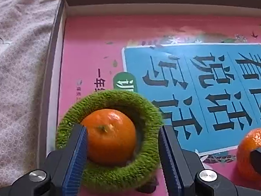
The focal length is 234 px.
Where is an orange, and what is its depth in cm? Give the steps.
Pixel: (108, 136)
Edge pixels: (104, 108), (116, 166)
Size in pixels = √((116 - 104)² + (166 - 108)²) = 59 px
Physical size ≈ 3.8 cm
Depth = focal length · physical size / size in pixels = 234 · 3.8 / 59 = 15.1 cm
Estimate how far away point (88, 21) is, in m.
0.244
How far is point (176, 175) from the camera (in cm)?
8.1
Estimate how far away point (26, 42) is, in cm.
22.0
